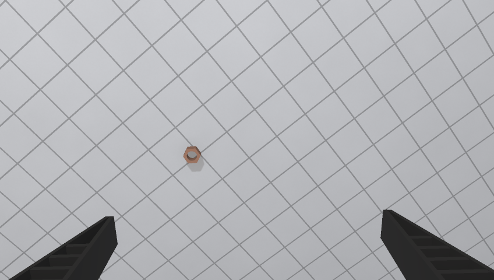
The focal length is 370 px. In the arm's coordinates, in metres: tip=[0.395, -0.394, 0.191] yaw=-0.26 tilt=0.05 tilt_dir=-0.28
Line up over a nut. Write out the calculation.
Nut: at (189, 158)
Going straight down, the gripper lands at: (239, 150)
Offset right in the picture ≈ -0.031 m
Offset up in the picture ≈ -0.003 m
Picture right, in the arm's axes = (cos(yaw), sin(yaw)) = (cos(-0.26), sin(-0.26)) = (0.966, -0.257)
Picture up, in the arm's axes = (-sin(yaw), cos(yaw)) = (0.257, 0.966)
Move = offset right × picture right + offset up × picture up = -0.031 × (0.966, -0.257) + (-0.003) × (0.257, 0.966) = (-0.031, 0.005) m
New position = tip + move = (0.395, -0.394) + (-0.031, 0.005) = (0.364, -0.389) m
Length of the move = √((-0.031)² + 0.005²) = 0.031 m
Lined up to begin with (within 0.02 m)? 0.031 ≥ 0.02, so no
